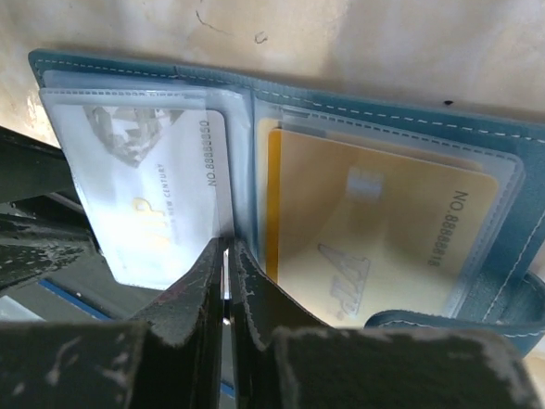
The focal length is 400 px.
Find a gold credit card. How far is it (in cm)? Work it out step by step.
Pixel: (374, 218)
Edge pixels: (266, 219), (466, 259)
Span in the image = √((466 − 266)² + (259 − 219)²) = 204 px
Real span ≈ 5.6 cm
Depth = focal length × real span ÷ span in the image = 400 × 5.6 ÷ 204 = 11.0 cm
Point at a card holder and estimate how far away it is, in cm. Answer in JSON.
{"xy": [508, 306], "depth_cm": 10.8}
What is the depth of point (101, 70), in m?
0.130
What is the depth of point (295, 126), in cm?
10.6
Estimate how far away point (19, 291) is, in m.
0.287
